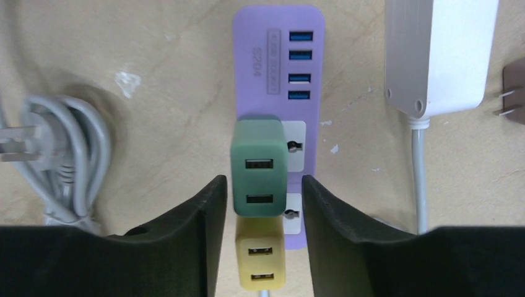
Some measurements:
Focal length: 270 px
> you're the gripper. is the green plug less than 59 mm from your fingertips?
Yes
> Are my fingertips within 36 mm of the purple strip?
No
